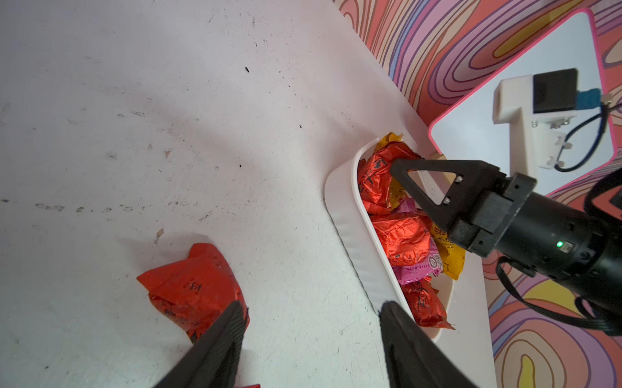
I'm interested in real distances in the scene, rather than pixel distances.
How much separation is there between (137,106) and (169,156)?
4.3 centimetres

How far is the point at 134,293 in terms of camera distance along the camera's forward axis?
0.497 ft

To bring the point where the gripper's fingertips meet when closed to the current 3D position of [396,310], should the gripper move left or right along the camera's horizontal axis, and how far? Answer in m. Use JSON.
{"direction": "right", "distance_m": 0.033}

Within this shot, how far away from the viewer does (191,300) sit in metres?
0.135

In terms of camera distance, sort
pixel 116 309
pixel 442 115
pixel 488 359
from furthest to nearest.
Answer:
pixel 488 359, pixel 442 115, pixel 116 309

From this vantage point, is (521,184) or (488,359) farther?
(488,359)

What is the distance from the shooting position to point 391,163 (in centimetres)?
27.2

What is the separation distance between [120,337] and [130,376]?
0.025 meters

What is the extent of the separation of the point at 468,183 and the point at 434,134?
0.286m

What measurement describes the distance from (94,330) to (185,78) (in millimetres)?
197

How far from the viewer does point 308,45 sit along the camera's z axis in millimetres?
339

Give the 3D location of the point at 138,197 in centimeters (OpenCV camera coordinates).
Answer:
(-13.1, 0.4, 16.5)

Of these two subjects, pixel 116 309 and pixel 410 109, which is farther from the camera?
pixel 410 109

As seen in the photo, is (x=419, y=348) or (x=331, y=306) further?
(x=331, y=306)

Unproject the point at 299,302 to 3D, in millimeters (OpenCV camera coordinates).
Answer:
(-13, 111, 232)

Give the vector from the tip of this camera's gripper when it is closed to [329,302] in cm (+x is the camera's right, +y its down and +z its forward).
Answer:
(2.0, 7.2, 16.1)

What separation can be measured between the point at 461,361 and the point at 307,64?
0.590 meters

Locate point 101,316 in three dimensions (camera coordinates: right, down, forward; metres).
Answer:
(-0.135, 0.076, 0.140)

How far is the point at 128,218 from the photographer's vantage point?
158mm

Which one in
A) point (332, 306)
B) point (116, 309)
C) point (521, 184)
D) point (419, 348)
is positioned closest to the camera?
point (419, 348)

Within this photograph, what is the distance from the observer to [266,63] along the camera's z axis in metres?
0.276

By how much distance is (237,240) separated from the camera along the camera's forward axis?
20.4 cm

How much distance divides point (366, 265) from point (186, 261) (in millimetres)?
197

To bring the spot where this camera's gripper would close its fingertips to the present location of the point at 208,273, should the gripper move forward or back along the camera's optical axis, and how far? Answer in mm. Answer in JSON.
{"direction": "forward", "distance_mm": 57}

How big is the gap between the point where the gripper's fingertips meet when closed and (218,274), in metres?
0.091

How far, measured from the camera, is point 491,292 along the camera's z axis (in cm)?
66.1

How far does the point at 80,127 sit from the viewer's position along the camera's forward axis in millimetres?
152
